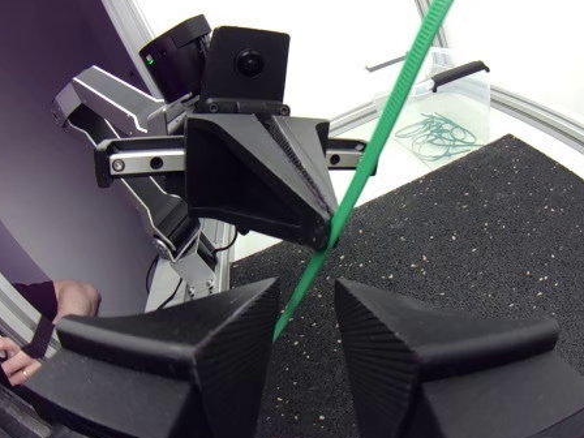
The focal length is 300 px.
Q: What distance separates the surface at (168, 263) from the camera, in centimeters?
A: roughly 65.6 cm
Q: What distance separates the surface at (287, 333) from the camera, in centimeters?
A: roughly 36.6 cm
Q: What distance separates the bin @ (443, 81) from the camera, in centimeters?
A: roughly 35.6 cm
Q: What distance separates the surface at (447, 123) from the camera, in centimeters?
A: roughly 51.3 cm
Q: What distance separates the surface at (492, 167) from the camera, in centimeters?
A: roughly 40.8 cm
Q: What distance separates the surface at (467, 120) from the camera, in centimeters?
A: roughly 46.5 cm
